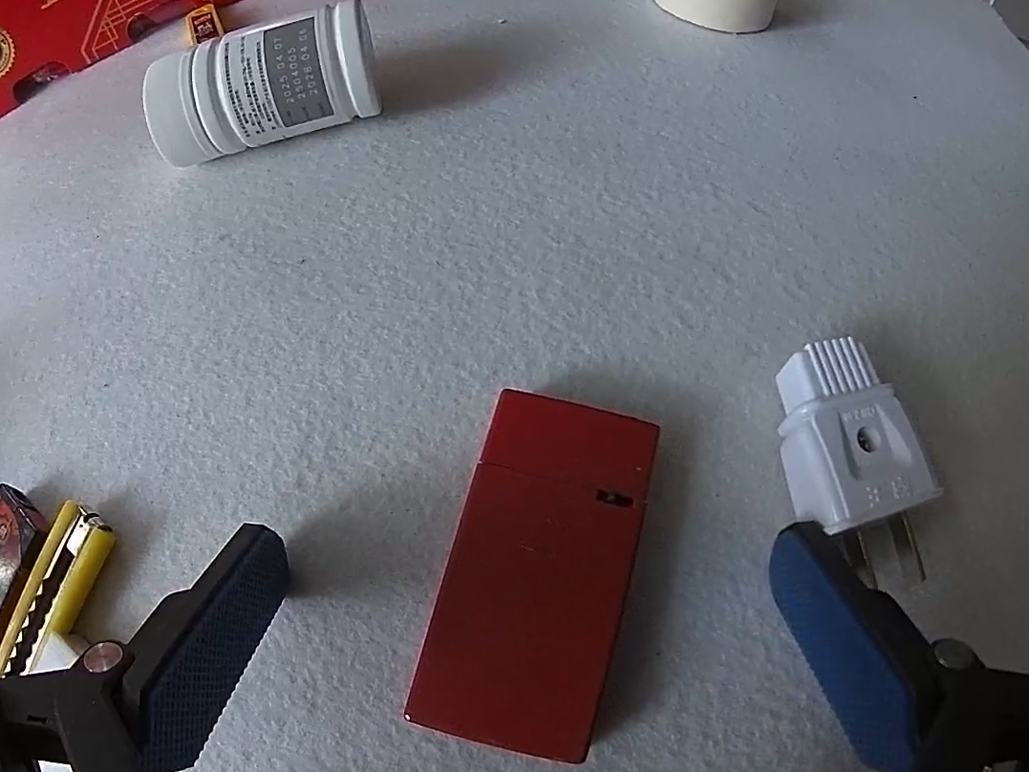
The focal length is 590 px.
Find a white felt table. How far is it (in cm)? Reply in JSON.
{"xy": [590, 210], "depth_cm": 15.2}
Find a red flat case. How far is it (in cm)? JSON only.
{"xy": [538, 574], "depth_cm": 10.2}
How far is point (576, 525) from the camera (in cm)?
10.6
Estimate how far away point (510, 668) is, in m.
0.095
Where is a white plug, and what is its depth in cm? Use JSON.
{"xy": [853, 444], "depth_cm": 10.5}
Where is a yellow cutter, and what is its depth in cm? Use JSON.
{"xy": [55, 589], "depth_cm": 9.9}
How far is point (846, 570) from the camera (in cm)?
8.7
